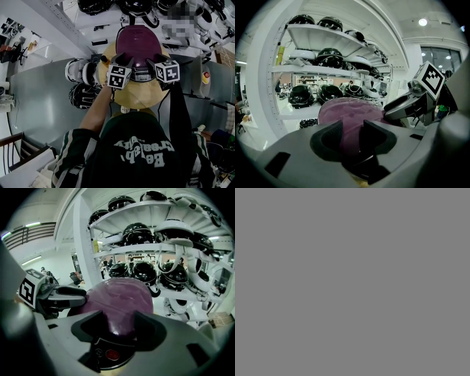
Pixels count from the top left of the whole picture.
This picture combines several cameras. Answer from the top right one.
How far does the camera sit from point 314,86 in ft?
13.415

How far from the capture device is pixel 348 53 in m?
0.861

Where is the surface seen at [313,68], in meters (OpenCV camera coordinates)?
(-0.315, -0.195, 0.372)

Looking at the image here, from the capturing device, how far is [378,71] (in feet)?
2.670

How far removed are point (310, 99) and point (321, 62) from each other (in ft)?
1.500

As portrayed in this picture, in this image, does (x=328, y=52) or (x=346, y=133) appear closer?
(x=346, y=133)

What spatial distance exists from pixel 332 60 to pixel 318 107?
527 millimetres

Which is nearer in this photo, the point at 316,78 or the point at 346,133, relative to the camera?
the point at 346,133

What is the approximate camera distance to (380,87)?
471.2cm

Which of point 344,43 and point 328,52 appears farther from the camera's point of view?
point 344,43

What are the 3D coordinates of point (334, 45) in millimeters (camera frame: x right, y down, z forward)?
(-269, -684, 635)

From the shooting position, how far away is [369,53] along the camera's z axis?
78.3 cm

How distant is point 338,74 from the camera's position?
50.0 centimetres

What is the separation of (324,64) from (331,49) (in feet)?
0.600

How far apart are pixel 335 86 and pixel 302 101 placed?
42.7cm

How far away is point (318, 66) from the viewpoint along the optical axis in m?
0.391

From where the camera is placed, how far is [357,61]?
56.5cm
